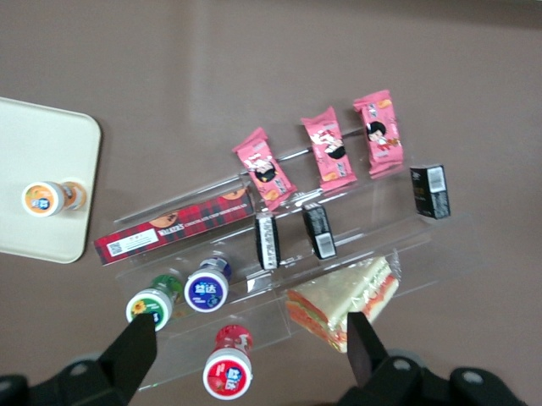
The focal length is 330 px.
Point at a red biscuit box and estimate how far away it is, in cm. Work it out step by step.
Pixel: (174, 228)
Edge pixels: (98, 252), (250, 200)
Size in the image = sqrt((250 - 98)^2 + (252 - 200)^2) = 161 px
Real size ≈ 23.6 cm
Distance = focal length * real size / size in the image = 330 * 23.6 / 161 = 48.4 cm
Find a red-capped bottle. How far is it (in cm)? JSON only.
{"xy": [229, 373], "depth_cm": 36.7}
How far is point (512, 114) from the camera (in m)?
0.58
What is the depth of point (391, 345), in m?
0.62
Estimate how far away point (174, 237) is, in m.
0.47
